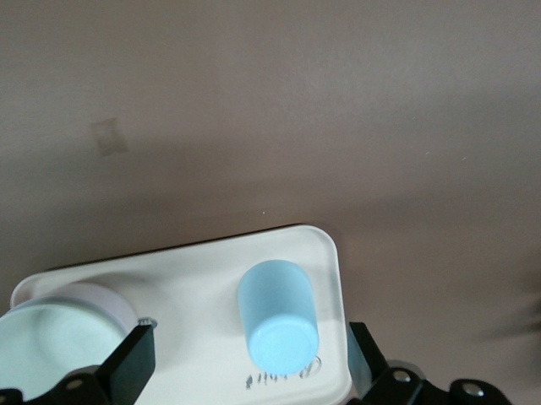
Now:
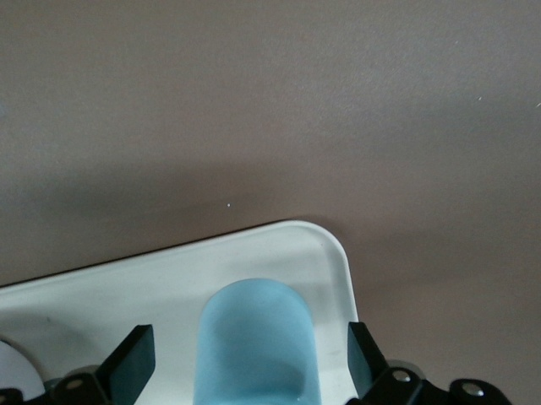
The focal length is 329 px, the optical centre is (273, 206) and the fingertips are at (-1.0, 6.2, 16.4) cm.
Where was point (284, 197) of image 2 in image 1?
[300, 208]
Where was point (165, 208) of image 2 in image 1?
[222, 213]
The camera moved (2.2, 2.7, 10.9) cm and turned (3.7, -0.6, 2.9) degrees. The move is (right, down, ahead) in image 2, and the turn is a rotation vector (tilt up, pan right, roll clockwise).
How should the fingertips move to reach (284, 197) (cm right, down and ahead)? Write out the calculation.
In image 1: (300, 208)
Lens distortion: small
With the camera's turn undone = (300, 208) rotated by (-3.7, 0.6, -2.9) degrees = (304, 228)
Shift in y = 228 - 197 = 31 px
Pixels from centre = 228 - 206 = 22 px
Depth = (focal length * move down - pixels from centre * move ahead) / shift = (329 * 2.7 - 22 * 10.9) / 31 = (888.3 - 239.8) / 31 = 648.5 / 31 = 20.9 cm
Right of the camera = (x - centre x) * depth / focal length = (284 - 273) * 20.9 / 329 = 0.7 cm
Down from the camera = (y - centre y) * depth / focal length = (197 - 206) * 20.9 / 329 = -0.6 cm
Offset = (right, down, depth) - fingertips = (0.7, -0.6, 20.9) - (-1.0, 6.2, 16.4) = (1.7, -6.8, 4.5) cm
Between the fingers? no
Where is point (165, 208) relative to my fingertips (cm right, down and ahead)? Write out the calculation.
In image 1: (222, 213)
Lens distortion: small
With the camera's turn undone = (222, 213) rotated by (-3.7, 0.6, -2.9) degrees = (226, 237)
Shift in x = 226 - 165 = 61 px
Pixels from centre = 226 - 273 = -47 px
Depth = (focal length * move right - pixels from centre * move ahead) / shift = (329 * 2.2 - (-47) * 10.9) / 61 = (723.8 - (-512.3)) / 61 = 1236.1 / 61 = 20.3 cm
Right of the camera = (x - centre x) * depth / focal length = (165 - 273) * 20.3 / 329 = -6.7 cm
Down from the camera = (y - centre y) * depth / focal length = (208 - 206) * 20.3 / 329 = 0.1 cm
Offset = (right, down, depth) - fingertips = (-6.7, 0.1, 20.3) - (-1.0, 6.2, 16.4) = (-5.7, -6.1, 3.9) cm
Between the fingers? no
